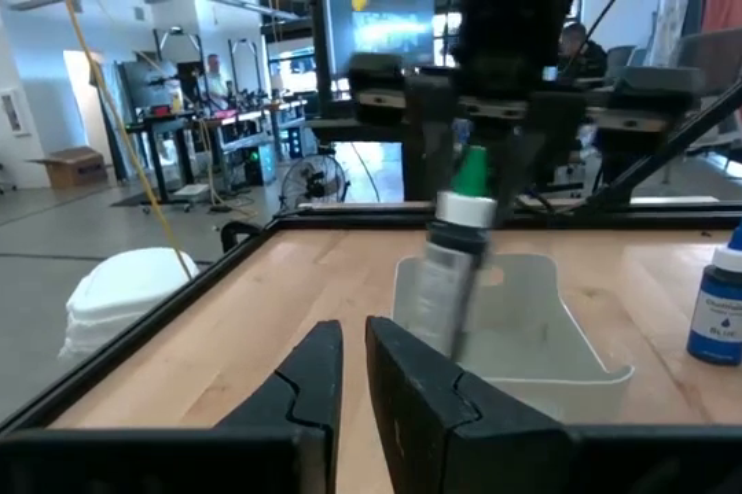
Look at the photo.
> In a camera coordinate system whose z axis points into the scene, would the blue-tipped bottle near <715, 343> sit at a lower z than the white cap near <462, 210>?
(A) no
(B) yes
A
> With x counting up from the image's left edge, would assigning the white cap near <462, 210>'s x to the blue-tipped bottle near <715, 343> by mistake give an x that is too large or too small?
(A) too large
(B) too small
B
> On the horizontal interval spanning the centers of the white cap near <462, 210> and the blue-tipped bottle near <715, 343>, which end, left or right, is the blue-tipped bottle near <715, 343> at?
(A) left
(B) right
B
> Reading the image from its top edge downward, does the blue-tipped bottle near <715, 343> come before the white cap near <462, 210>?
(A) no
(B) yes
A
